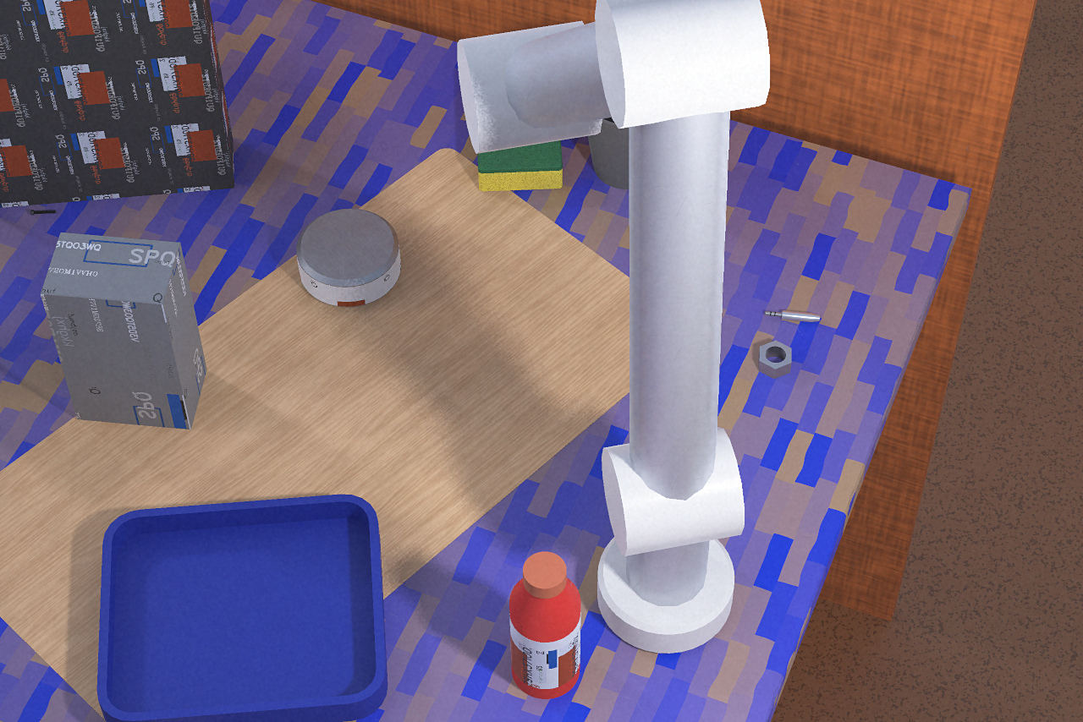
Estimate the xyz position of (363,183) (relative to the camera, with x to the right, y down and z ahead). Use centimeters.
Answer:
(-15.4, -15.4, 191.0)

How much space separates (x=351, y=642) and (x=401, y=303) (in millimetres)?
325

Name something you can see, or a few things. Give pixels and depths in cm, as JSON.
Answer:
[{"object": "bottle", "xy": [545, 628], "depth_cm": 152.5}, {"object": "can", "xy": [349, 257], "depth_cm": 181.3}]

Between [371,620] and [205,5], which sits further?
[205,5]

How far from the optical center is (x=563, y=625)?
1.527 meters

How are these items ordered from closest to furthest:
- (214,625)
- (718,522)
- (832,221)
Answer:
(718,522)
(214,625)
(832,221)

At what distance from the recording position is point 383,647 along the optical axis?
1.599 m

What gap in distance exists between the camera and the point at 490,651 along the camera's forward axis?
162.6 centimetres

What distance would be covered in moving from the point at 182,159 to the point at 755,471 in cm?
55.8

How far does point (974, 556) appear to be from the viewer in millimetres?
2630

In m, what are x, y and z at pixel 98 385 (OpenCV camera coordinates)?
(-0.345, 0.019, 1.715)

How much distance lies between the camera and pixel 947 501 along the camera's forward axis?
8.788 ft

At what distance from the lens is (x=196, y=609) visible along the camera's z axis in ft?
5.398

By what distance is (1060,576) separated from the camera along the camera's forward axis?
2.613m

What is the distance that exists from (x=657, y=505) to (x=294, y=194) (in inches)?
21.76

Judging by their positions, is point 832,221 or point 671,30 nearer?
point 671,30

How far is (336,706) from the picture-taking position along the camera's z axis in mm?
1572

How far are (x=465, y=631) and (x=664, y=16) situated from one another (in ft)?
1.911
